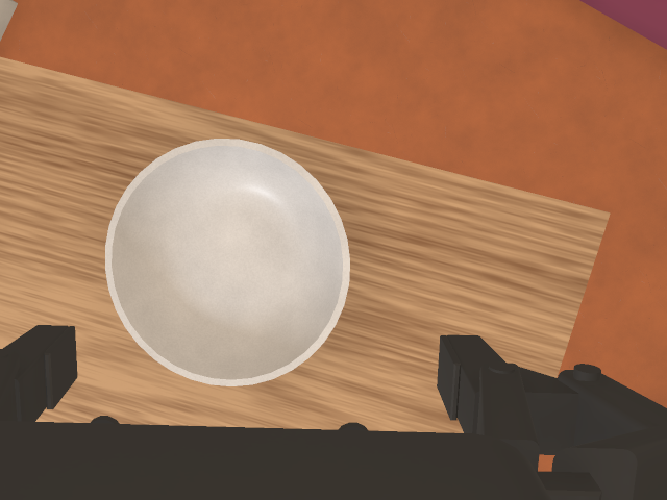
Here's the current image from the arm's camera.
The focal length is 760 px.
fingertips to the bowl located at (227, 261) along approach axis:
17.9 centimeters
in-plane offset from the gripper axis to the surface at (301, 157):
0.8 centimeters right and 2.2 centimeters up
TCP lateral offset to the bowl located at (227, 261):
2.5 centimeters left
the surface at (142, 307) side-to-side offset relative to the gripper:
6.2 centimeters left
